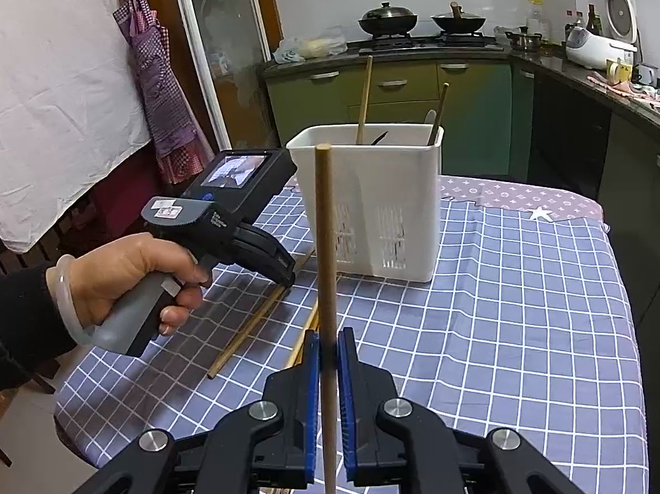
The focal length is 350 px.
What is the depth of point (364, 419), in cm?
7.9
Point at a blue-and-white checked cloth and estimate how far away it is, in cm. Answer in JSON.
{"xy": [519, 335], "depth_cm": 28.7}
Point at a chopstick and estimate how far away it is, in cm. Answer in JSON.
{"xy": [216, 366], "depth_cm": 32.2}
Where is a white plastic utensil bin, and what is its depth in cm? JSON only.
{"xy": [387, 184], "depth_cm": 30.3}
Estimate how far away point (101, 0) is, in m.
0.837
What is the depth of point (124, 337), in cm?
23.0
